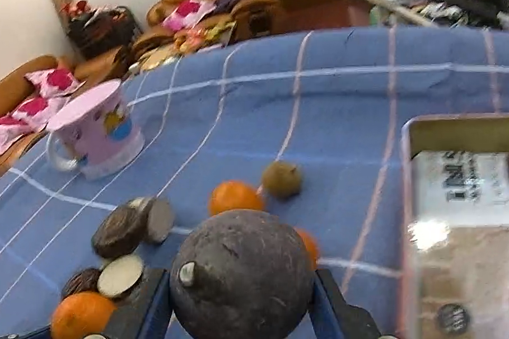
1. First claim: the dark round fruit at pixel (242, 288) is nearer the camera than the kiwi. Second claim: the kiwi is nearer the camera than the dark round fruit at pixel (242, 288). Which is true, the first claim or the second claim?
the first claim
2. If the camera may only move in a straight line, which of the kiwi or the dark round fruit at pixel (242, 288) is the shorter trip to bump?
the dark round fruit
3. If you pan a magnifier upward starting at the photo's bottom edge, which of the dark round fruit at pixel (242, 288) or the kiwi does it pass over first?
the dark round fruit
